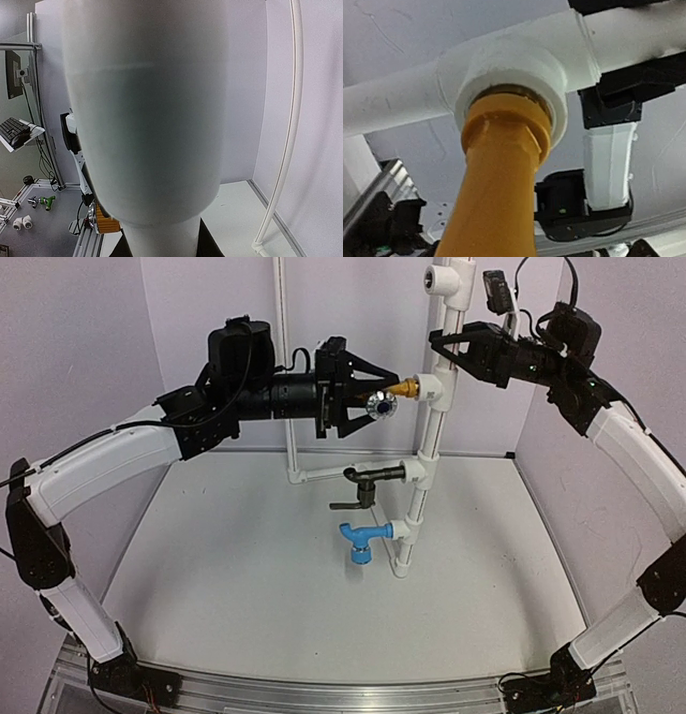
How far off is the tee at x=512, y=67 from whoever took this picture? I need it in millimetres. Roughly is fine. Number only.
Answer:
114
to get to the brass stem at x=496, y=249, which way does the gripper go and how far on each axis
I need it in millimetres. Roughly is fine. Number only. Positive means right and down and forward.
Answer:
-10, -29, -20
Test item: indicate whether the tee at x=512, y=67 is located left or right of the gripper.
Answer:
left
